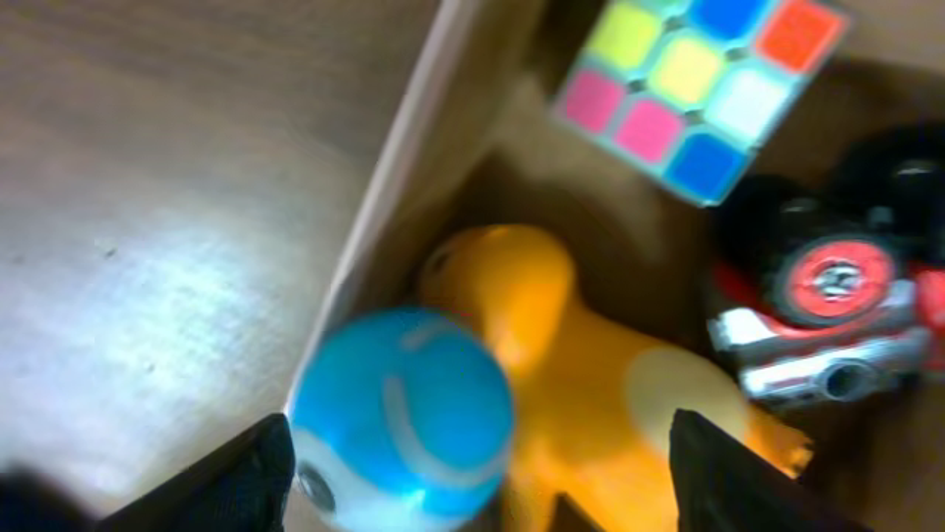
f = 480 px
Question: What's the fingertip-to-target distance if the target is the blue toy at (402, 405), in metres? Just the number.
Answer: 0.028

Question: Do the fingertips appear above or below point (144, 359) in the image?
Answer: below

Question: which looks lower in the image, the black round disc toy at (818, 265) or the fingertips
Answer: the fingertips

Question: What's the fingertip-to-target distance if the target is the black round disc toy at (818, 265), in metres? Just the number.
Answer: 0.106

